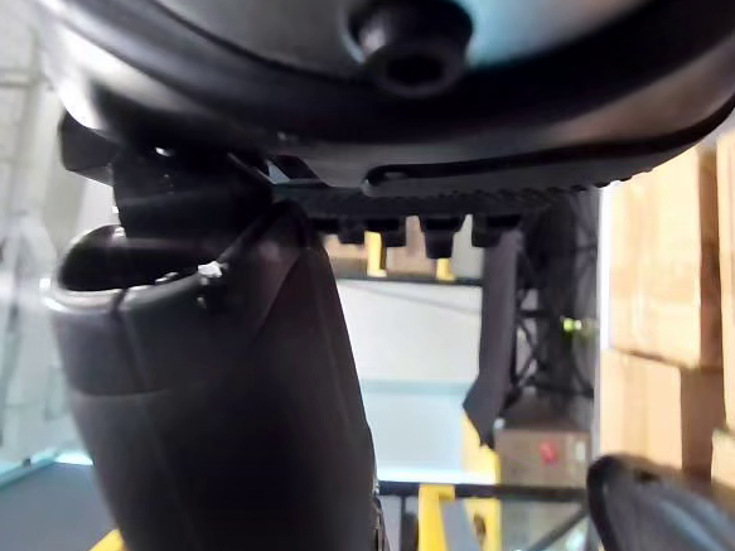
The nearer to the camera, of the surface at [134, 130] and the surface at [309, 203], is the surface at [134, 130].
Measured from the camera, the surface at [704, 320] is thirty-three centimetres away.
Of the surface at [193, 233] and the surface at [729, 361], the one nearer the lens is the surface at [193, 233].
